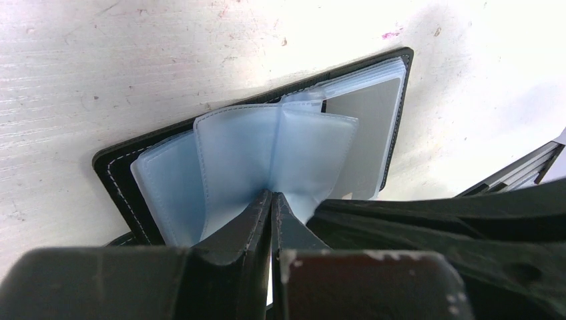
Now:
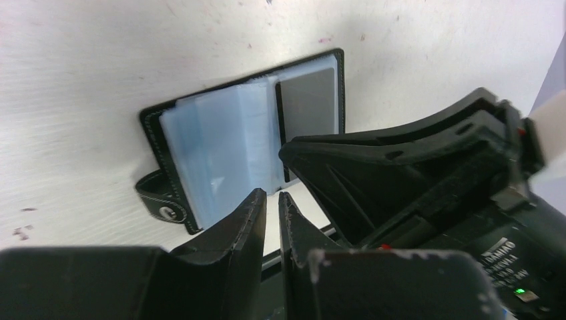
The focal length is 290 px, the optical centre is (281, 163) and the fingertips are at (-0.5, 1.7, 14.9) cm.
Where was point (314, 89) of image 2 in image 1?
[369, 107]
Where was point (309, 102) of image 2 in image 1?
[359, 127]
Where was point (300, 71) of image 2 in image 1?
[355, 84]
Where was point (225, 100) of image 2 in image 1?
[246, 123]
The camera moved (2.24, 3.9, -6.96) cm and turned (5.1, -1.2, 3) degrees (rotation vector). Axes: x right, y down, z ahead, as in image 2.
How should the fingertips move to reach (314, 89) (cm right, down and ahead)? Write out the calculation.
In image 1: (369, 107)
Lens distortion: small
Without the rotation = (369, 107) rotated by (-5.1, 1.2, -3) degrees = (372, 128)
Parallax in x = 372 - 314 = 58 px
Pixels from centre = 372 - 281 = 91 px
Depth = (focal length * move right - pixels from centre * move ahead) / parallax = (290 * 2.24 - 91 * (-6.96)) / 58 = (649.6 - (-633.36)) / 58 = 1282.96 / 58 = 22.1 cm
Right of the camera = (x - centre x) * depth / focal length = (314 - 281) * 22.1 / 290 = 2.5 cm
Down from the camera = (y - centre y) * depth / focal length = (89 - 163) * 22.1 / 290 = -5.6 cm
Offset = (right, down, depth) - fingertips = (2.5, -5.6, 22.1) - (-0.5, 1.7, 14.9) = (3.0, -7.3, 7.2) cm
Would closing now pinch that exact spot? no
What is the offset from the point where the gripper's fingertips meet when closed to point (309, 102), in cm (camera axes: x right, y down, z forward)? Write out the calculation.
In image 1: (359, 127)
Lens distortion: small
Without the rotation = (359, 127) rotated by (-5.1, 1.2, -3) degrees = (364, 149)
Parallax in x = 364 - 309 = 55 px
Pixels from centre = 364 - 281 = 83 px
Depth = (focal length * move right - pixels from centre * move ahead) / parallax = (290 * 2.24 - 83 * (-6.96)) / 55 = (649.6 - (-577.68)) / 55 = 1227.28 / 55 = 22.3 cm
Right of the camera = (x - centre x) * depth / focal length = (309 - 281) * 22.3 / 290 = 2.2 cm
Down from the camera = (y - centre y) * depth / focal length = (102 - 163) * 22.3 / 290 = -4.7 cm
Offset = (right, down, depth) - fingertips = (2.2, -4.7, 22.3) - (-0.5, 1.7, 14.9) = (2.7, -6.4, 7.4) cm
Would closing now pinch that exact spot? no
